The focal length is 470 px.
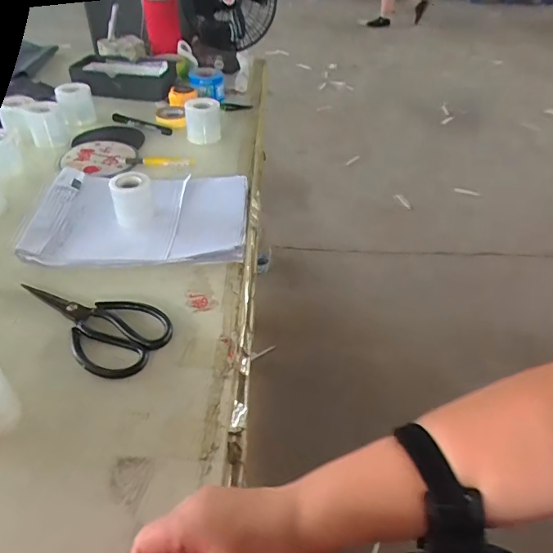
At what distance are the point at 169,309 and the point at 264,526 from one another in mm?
325

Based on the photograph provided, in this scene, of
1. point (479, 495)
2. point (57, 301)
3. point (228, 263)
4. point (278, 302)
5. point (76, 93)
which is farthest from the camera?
point (278, 302)

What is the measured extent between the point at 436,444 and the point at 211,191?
565 mm

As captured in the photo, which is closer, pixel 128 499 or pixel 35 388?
pixel 128 499

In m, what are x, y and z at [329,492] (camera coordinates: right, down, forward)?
(0.035, 0.143, 0.311)

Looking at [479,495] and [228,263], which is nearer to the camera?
[479,495]

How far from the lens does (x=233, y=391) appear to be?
0.501 metres

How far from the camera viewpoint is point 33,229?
26.09 inches

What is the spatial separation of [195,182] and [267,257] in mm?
1239

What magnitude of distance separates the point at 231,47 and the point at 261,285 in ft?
3.451

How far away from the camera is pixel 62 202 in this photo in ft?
2.348

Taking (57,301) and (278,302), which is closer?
(57,301)

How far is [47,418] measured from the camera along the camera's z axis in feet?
1.522

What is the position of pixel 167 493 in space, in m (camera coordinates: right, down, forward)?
(-0.096, 0.191, 0.414)

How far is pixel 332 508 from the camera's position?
306mm

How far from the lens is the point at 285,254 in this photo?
2063mm

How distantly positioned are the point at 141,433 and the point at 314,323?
1.691 metres

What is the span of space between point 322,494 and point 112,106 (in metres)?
1.033

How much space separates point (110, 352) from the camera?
526mm

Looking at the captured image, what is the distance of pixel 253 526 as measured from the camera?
0.301 m

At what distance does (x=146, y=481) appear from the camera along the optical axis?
424 millimetres

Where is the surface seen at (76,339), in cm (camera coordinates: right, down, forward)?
(-22.6, 7.2, 53.2)

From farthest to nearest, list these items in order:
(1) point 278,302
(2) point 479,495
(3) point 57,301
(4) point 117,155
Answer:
(1) point 278,302 > (4) point 117,155 > (3) point 57,301 > (2) point 479,495
